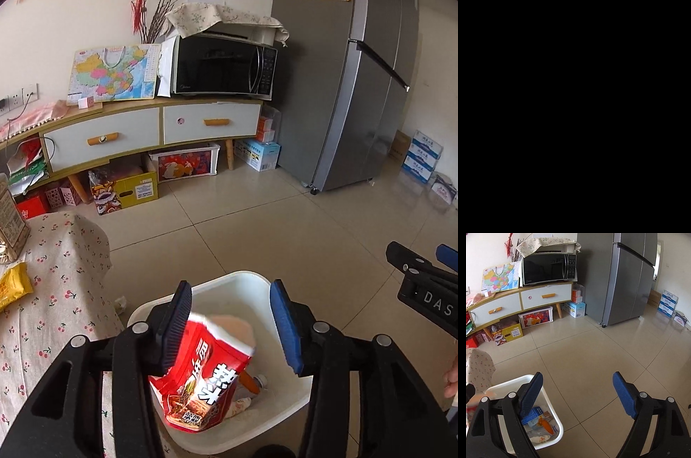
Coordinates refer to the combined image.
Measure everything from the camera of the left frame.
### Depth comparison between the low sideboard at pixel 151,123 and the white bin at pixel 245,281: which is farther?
It's the low sideboard.

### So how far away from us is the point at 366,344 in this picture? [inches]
Roughly 2.6 in from the viewpoint.

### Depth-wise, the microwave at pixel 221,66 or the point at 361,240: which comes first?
The microwave at pixel 221,66 sits closer.

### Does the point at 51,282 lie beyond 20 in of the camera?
no

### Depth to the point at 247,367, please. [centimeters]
41.6 cm or so.

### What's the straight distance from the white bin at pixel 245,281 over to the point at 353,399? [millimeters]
Best guess: 473 mm.

